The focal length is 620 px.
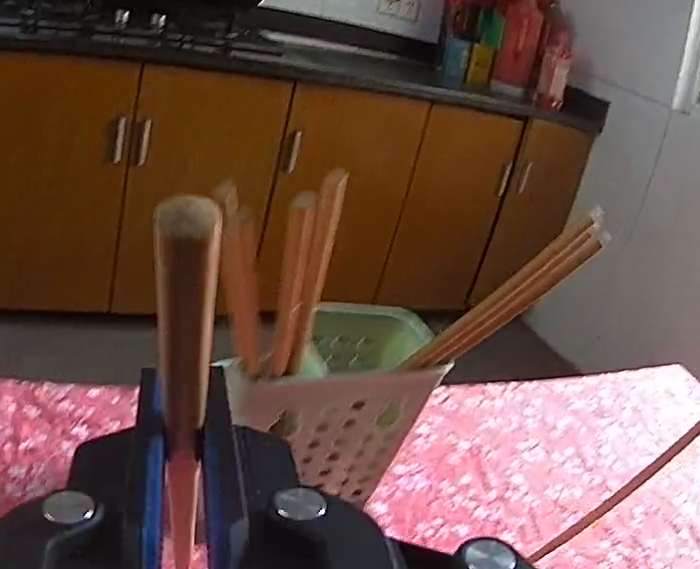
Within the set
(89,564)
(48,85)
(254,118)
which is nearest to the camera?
(89,564)

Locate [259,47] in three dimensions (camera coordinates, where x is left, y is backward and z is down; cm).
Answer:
(21.8, -151.9, -62.3)

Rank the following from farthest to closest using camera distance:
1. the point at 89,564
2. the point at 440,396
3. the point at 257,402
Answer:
the point at 440,396 → the point at 257,402 → the point at 89,564

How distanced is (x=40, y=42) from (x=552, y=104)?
1590 mm

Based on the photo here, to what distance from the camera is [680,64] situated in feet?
5.58

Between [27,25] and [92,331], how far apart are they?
2.655 feet

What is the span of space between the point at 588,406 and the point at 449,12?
5.863ft

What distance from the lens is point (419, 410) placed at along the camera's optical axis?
37.3cm

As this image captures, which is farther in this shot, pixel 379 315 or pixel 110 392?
pixel 110 392

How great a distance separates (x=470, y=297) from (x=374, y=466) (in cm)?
176.6

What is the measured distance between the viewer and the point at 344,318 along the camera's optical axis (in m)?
0.38

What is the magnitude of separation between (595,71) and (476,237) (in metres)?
0.78

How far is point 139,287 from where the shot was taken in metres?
1.53

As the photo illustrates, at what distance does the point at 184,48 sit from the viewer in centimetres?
130.4

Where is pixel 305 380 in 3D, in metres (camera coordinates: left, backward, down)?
(0.022, -0.310, 0.048)

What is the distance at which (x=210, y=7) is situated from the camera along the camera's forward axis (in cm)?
146.7

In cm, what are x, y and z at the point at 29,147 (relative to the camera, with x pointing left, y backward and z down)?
(70.7, -121.1, -30.6)

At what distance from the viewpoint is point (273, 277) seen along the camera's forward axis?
67.30 inches

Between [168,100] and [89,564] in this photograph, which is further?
[168,100]

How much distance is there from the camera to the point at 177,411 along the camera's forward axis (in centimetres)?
9.9

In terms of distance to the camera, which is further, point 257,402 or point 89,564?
point 257,402

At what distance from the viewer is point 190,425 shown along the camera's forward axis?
102 millimetres

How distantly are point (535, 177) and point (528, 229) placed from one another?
0.19 meters
